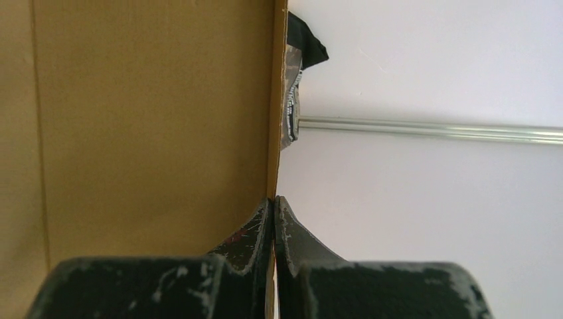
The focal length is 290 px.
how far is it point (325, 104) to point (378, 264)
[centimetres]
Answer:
Close to 76 cm.
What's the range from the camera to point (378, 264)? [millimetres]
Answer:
33 mm.
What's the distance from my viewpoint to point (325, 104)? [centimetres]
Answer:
77 cm or so.
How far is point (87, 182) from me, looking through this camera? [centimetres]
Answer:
Close to 15 cm.
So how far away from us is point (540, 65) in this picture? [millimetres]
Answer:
Roughly 568 mm from the viewpoint.
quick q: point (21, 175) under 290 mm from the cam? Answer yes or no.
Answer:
Yes
